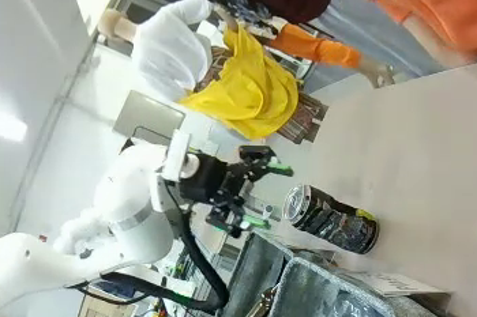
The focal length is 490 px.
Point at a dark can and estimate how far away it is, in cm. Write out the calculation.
Position in the image: (312, 210)
Edge pixels: (287, 199), (374, 239)
Size in the image = sqrt((374 - 287)^2 + (239 - 199)^2) = 96 px
Physical size ≈ 13.4 cm
Depth = focal length * physical size / size in the image = 490 * 13.4 / 96 = 68.4 cm
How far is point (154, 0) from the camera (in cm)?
502.1
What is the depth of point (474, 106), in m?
0.58
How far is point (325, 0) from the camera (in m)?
1.91
